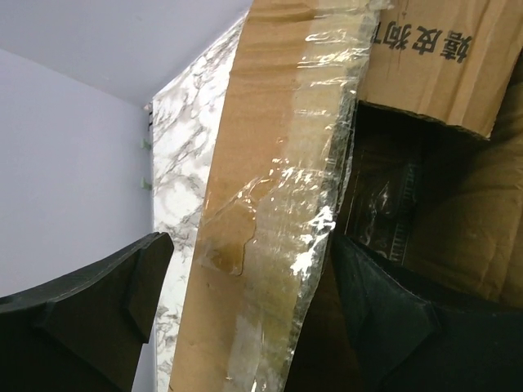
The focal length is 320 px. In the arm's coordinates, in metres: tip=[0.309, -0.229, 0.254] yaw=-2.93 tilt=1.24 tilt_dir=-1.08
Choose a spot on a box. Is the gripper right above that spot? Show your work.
Box: pixel (444, 57)
Where the gripper would land: (249, 240)
Gap right in the image ≈ 0.086 m
Gap up in the image ≈ 0.074 m
Image right, in the arm's axes = (cos(yaw), sin(yaw)) = (cos(-2.93), sin(-2.93)) = (-0.978, -0.210)
Image up, in the arm's axes = (-sin(yaw), cos(yaw)) = (0.210, -0.978)
Move = gap right × image right + gap up × image up = 0.086 × (-0.978, -0.210) + 0.074 × (0.210, -0.978) = (-0.069, -0.090) m
New position = tip + move = (0.309, -0.229) + (-0.069, -0.090) = (0.240, -0.319) m
Distance to move = √((-0.069)² + (-0.090)²) = 0.113 m
Lined up (within 0.02 m)? 0.113 ≥ 0.02, so no
